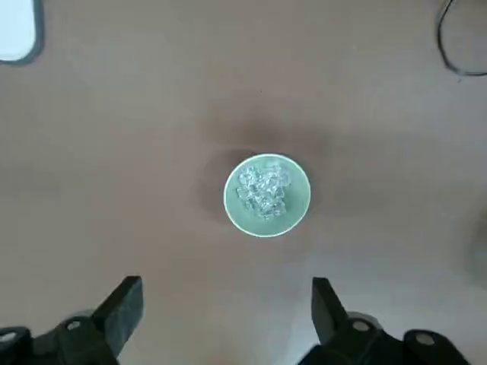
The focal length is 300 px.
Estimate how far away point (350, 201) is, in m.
0.476
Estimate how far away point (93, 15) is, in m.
0.374
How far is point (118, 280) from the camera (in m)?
0.481
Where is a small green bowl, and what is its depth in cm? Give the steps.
Location: (268, 196)
Endpoints: (223, 195), (310, 195)
Span in the image = 310 - 223 = 87 px
Real span ≈ 12.3 cm
Distance from the camera = focal length * real span / span in the image = 300 * 12.3 / 87 = 42.4 cm
